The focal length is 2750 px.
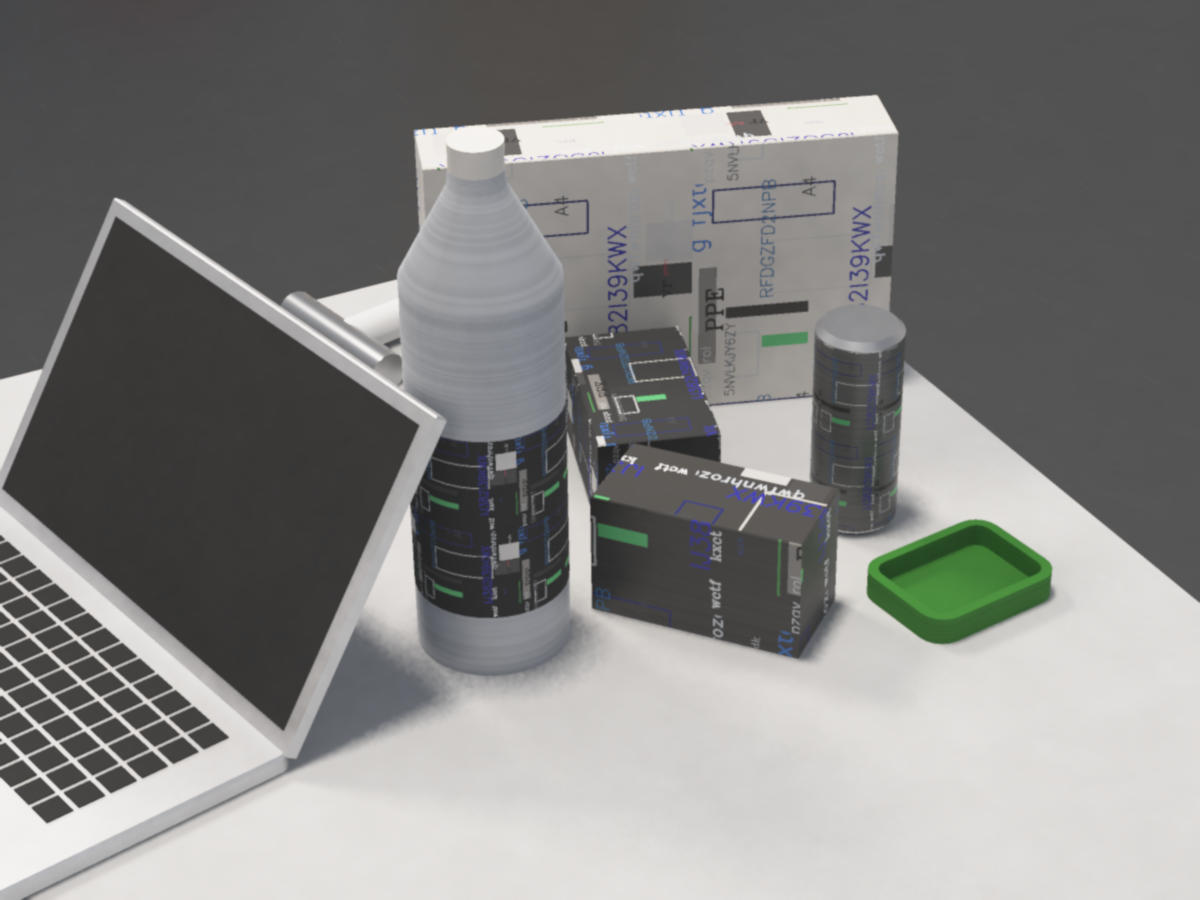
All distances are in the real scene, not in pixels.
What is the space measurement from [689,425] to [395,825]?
1.104 ft

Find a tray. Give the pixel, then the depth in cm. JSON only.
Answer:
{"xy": [959, 581], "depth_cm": 160.8}

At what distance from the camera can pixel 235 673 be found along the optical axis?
1501 mm

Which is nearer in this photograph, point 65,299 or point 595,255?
point 595,255

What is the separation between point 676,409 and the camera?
5.434 ft

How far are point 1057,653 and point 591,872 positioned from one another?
32.0 centimetres

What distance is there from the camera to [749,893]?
1385mm

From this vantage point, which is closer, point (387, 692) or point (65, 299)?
point (387, 692)

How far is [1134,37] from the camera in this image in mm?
3950

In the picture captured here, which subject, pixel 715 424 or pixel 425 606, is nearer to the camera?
pixel 425 606

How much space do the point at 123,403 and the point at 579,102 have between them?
2.240 m

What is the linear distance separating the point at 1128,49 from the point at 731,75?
1.881 ft

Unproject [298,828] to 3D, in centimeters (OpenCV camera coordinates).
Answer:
(-15.7, 19.7, 143.1)

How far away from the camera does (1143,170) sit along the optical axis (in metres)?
3.591

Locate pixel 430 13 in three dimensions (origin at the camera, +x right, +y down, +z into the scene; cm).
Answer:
(-25.0, -64.4, 405.2)

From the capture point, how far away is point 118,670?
1527 millimetres

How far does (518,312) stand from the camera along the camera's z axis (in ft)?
4.665

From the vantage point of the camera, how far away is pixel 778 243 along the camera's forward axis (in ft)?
5.660
